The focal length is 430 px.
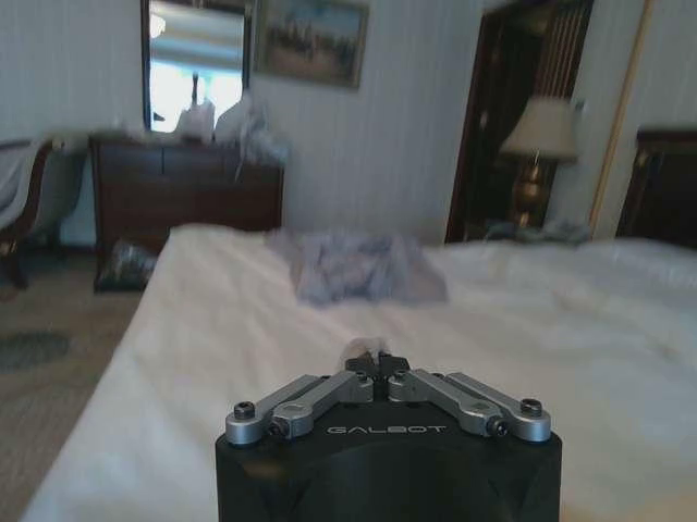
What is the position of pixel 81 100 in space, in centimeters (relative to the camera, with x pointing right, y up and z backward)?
(-180.4, 111.5, -285.6)

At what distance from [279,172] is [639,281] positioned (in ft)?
7.263

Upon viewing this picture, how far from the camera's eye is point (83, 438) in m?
0.472

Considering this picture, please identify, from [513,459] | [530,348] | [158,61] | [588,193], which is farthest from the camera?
[158,61]

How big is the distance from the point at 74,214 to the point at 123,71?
41.68 inches

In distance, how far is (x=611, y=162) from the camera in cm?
228.3

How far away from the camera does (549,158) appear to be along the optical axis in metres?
2.441

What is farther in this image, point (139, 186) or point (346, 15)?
point (346, 15)

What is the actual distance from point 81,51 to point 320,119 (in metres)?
1.649

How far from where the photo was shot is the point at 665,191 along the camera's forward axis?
6.409 feet

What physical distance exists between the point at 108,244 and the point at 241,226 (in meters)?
0.832

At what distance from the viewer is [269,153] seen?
282.4cm

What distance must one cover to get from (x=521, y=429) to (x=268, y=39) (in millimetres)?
3472

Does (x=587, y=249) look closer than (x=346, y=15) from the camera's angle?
Yes

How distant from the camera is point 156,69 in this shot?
9.521 feet

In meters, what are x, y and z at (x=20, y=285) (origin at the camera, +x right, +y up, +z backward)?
(-1.898, -0.109, -2.448)

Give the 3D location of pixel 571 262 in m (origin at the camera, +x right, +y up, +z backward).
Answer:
(0.748, 0.013, -1.449)

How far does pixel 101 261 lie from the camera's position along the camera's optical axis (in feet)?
8.909

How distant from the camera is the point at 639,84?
7.027 feet

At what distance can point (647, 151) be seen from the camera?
2024 mm

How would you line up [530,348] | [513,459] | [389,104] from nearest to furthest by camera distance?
[513,459]
[530,348]
[389,104]

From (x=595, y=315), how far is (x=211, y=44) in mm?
2979
